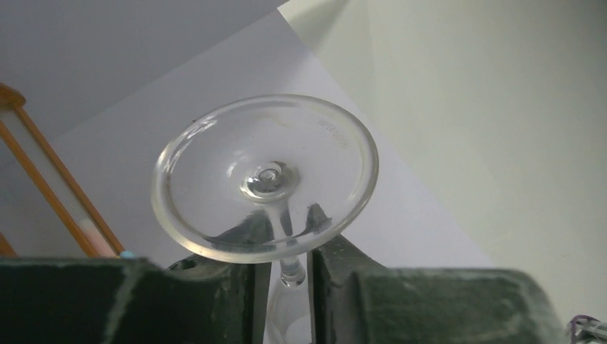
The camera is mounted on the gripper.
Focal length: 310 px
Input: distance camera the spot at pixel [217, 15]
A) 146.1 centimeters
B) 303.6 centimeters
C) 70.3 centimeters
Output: C)
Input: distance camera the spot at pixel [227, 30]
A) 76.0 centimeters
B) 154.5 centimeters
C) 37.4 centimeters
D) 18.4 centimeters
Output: A)
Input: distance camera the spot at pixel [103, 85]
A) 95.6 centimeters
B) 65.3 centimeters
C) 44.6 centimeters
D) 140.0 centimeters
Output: B)
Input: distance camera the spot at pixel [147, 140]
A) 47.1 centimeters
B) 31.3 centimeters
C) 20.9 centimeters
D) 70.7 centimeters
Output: D)
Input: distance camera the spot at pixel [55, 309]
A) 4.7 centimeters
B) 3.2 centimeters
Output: B)
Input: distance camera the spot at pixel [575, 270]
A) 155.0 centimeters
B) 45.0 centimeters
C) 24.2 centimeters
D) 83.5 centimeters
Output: D)
